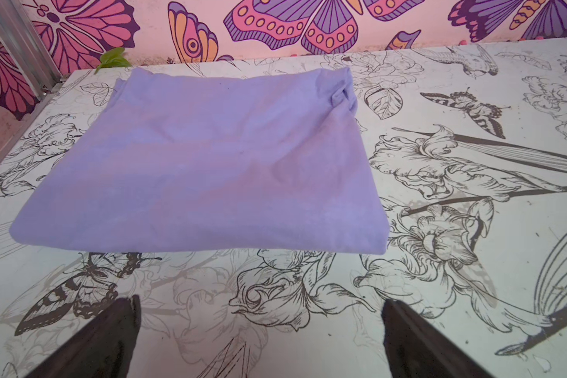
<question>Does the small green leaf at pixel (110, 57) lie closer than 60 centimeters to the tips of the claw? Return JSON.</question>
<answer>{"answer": true}</answer>
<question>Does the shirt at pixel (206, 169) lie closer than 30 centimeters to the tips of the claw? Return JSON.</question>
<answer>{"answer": true}</answer>
